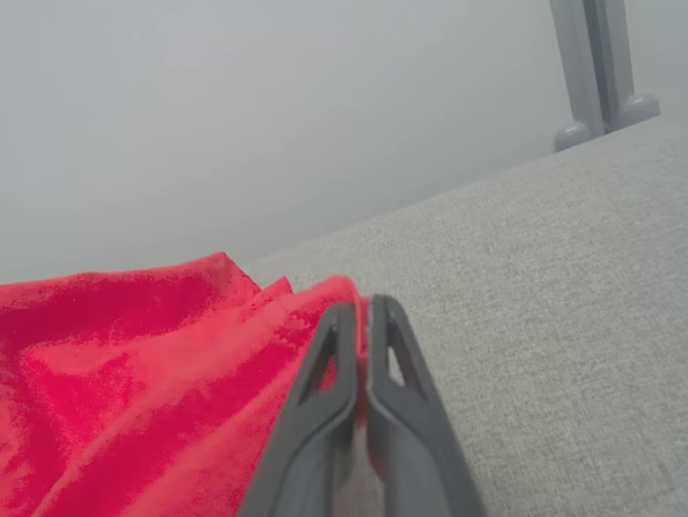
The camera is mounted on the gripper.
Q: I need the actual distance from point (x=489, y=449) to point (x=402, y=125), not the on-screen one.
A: about 0.435m
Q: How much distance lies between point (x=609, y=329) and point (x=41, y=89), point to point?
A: about 0.552m
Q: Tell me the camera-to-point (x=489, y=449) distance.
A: about 0.194m
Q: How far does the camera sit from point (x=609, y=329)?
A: about 0.212m
